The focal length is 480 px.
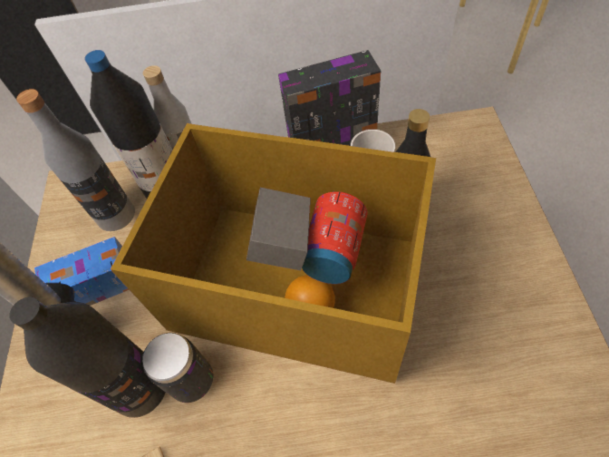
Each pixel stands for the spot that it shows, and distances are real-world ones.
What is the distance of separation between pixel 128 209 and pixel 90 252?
0.434 feet

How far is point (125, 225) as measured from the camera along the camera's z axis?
914 millimetres

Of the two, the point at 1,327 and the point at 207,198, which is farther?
the point at 1,327

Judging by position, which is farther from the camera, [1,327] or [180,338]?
[1,327]

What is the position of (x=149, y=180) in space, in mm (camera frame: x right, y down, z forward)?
(-285, -88, 877)

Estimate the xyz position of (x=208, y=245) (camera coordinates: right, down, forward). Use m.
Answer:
(-0.175, 0.030, 0.874)

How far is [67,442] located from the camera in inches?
28.01

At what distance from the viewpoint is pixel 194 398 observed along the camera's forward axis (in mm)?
711

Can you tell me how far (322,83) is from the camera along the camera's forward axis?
77.4cm

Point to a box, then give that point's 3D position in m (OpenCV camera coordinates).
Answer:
[280, 229], at (-0.032, 0.002, 0.646)

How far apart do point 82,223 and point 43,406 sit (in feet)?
1.121

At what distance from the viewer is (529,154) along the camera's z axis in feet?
6.207

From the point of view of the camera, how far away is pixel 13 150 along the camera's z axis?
2142mm

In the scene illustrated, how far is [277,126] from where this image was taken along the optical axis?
4.627ft

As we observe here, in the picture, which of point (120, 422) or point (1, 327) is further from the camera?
point (1, 327)

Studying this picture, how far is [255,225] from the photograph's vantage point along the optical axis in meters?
0.641

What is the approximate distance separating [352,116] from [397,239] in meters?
0.234

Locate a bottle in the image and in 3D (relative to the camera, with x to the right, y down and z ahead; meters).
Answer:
[79, 166], at (-0.359, -0.099, 0.763)

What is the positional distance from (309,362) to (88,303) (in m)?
0.397
